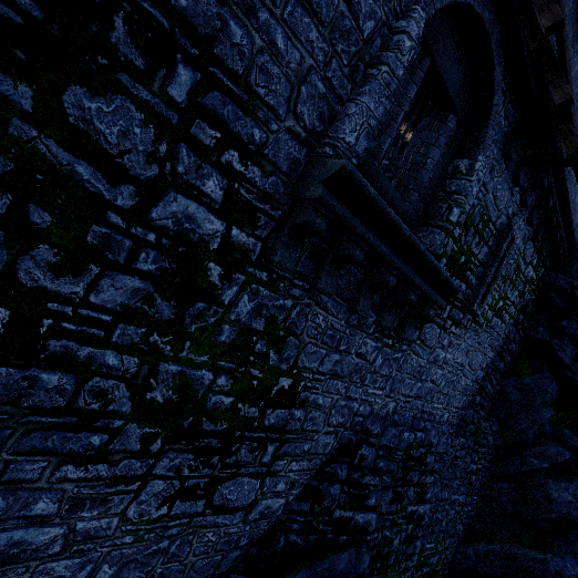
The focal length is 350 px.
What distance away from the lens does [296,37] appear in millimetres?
3614

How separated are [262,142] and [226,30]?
1001 mm

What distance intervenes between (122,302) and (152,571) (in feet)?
12.5

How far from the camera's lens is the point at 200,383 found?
4246 millimetres

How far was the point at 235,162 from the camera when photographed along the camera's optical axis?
363 centimetres

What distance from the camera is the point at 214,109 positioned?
333cm

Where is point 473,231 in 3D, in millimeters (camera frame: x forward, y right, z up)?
(7544, 3994, 1238)

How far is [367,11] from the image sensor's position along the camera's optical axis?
406 centimetres

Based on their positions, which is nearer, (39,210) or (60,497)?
(39,210)

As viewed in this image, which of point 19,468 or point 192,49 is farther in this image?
point 19,468

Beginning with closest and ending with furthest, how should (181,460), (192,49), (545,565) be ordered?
(192,49) → (181,460) → (545,565)

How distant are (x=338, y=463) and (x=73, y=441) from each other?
4.81 meters

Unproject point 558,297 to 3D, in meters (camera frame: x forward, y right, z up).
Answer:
(12.15, 9.45, -0.28)

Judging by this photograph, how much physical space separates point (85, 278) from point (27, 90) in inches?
56.3

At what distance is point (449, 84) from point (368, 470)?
7.39 metres

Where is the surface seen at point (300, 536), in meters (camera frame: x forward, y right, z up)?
(6.46, 0.22, -4.48)

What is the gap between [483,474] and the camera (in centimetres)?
1245

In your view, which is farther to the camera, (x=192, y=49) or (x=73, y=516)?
(x=73, y=516)

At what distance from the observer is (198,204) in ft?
11.6

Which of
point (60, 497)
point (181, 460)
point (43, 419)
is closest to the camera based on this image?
point (43, 419)

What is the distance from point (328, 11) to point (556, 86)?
3843mm

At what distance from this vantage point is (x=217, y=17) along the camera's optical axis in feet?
10.2

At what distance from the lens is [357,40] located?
409 centimetres
